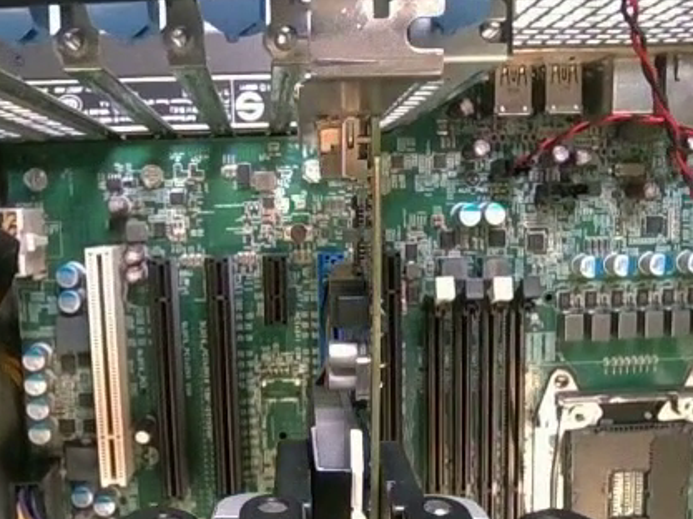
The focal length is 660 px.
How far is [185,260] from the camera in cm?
23.7

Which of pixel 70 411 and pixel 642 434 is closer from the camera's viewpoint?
pixel 70 411

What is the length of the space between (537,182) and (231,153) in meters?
0.11

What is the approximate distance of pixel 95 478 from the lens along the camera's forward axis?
0.23 meters

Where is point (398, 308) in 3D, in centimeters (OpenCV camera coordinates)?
(1.8, 1.8, 23.7)

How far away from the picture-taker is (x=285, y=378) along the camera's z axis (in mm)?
244

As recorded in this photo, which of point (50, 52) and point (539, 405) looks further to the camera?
point (539, 405)

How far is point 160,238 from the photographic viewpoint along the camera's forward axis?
0.24 meters

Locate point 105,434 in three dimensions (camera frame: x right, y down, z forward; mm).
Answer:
(-85, 62, 223)

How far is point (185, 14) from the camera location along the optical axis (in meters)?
0.12

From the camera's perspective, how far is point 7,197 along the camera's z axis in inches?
9.28

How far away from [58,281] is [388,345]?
121 mm

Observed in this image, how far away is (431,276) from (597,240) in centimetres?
6.5

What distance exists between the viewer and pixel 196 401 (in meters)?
0.24

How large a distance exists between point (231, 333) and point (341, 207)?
2.41 inches

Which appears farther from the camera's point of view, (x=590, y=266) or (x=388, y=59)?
(x=590, y=266)

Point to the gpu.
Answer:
(378,281)

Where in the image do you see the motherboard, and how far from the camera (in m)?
(241, 215), 0.239 m

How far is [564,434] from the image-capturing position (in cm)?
25.6
